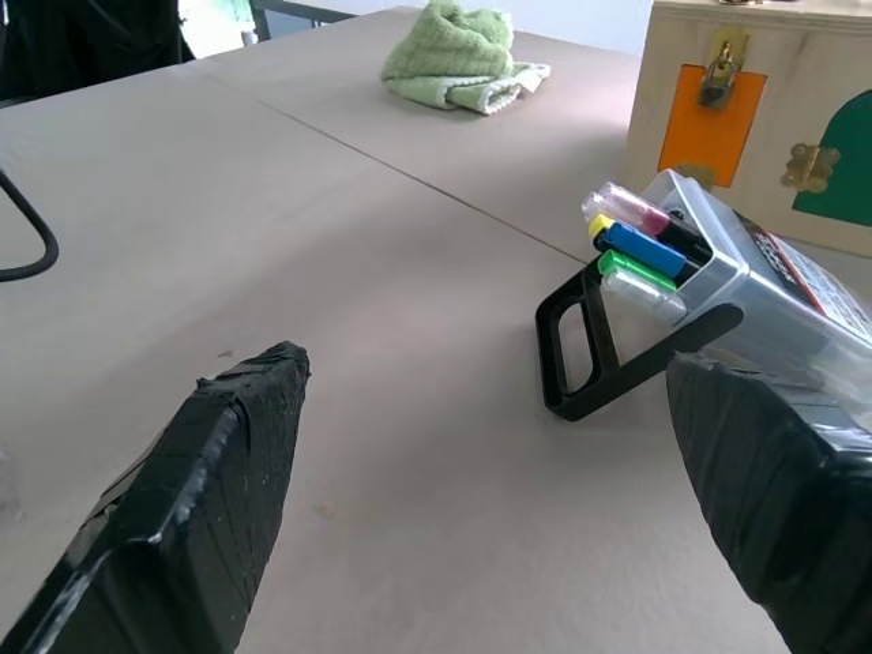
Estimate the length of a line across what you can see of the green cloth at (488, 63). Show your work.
Physical size ≈ 16.2 cm
Opposite edges: (397, 45), (548, 75)
Size in pixels = √((548 − 397)² + (75 − 45)²) = 154 px
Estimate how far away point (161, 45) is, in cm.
89.6
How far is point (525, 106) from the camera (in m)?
0.550
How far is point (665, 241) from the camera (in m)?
0.234
